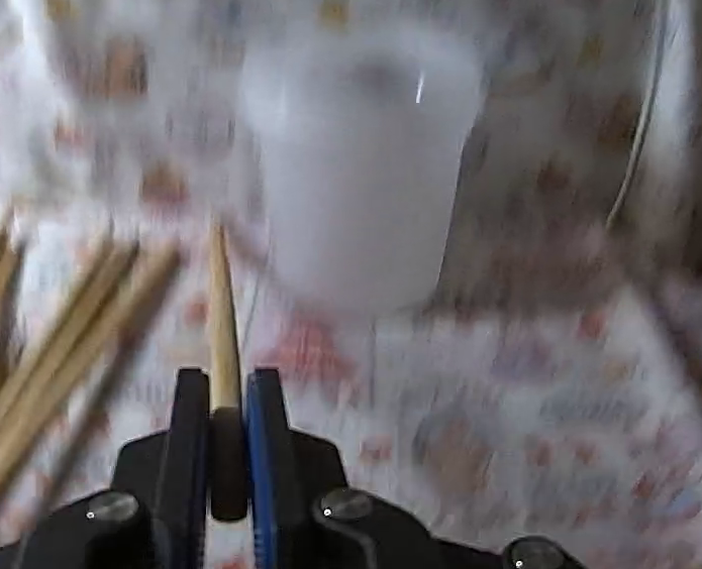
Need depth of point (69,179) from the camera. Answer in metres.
approx. 0.313 metres
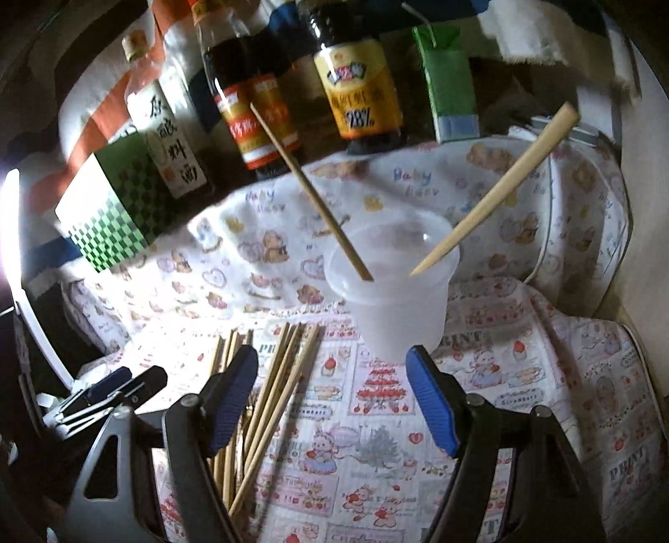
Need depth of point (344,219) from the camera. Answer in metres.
approx. 0.223 metres
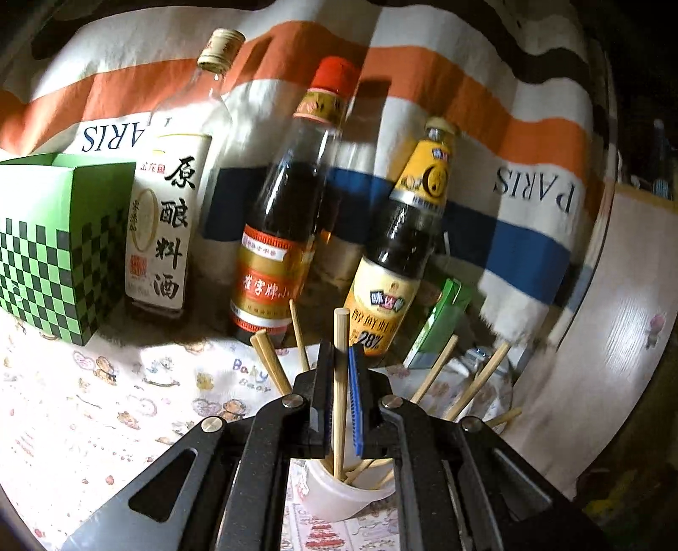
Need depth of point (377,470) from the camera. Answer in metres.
approx. 0.195 metres
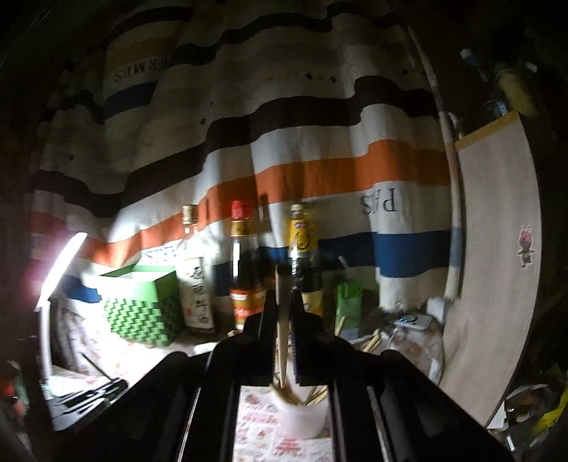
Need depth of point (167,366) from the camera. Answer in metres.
approx. 0.061 metres
